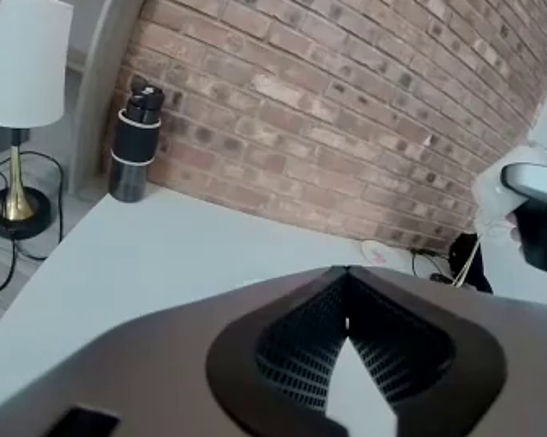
**Looking at this photo, what's the depth of the point at (304, 372)?**
9.3 centimeters

**Looking at this photo, what's the depth of the point at (474, 13)?**
38.9 centimeters

**Looking at this photo, what's the depth of the point at (408, 216)?**
77.2 centimeters

**Looking at this photo, what's the depth of the point at (539, 233)?**
16.9 centimeters

**Looking at this photo, what's the depth of the point at (223, 158)?**
62.6 centimeters

**Looking at this photo, what's the depth of the point at (219, 88)?**
53.0 centimeters

**Say the depth of the point at (523, 236).**
18.4 centimeters

**Quick check: how far is the point at (523, 236) from the point at (474, 13)?**
72.6 centimeters

